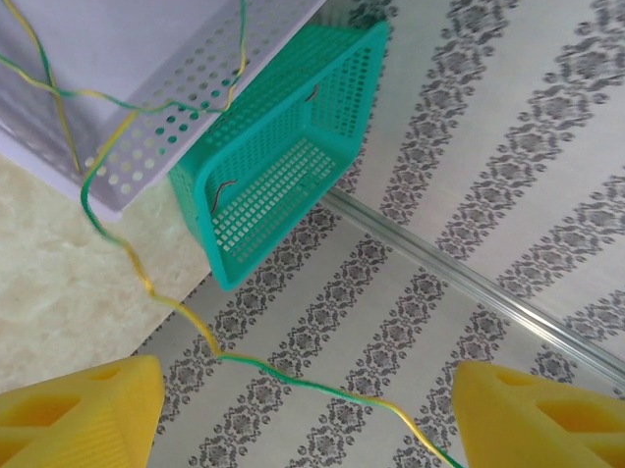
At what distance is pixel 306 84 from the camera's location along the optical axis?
40.4cm

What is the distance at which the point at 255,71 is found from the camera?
1.187 feet

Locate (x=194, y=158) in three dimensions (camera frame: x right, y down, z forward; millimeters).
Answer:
(-110, -71, 358)

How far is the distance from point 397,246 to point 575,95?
1.454 ft

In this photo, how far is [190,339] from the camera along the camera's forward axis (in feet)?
2.360

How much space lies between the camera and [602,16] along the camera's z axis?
38.5 centimetres

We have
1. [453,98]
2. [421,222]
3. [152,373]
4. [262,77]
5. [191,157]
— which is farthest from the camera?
[421,222]

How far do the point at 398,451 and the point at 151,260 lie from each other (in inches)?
19.89

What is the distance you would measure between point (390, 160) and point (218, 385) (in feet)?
1.673

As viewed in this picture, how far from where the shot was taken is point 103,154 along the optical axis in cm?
32.8

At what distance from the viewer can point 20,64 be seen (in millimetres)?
265

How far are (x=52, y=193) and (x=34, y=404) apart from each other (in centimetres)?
33.7

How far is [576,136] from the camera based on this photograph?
481 millimetres

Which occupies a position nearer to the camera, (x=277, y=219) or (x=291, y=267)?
(x=277, y=219)

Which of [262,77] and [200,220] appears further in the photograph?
[262,77]

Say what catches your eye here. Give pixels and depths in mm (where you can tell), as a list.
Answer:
- teal basket (283, 165): 648 mm
- dark cable (218, 192)

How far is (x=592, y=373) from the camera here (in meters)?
0.719

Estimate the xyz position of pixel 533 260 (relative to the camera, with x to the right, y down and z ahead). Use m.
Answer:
(0.380, 0.046, 0.668)
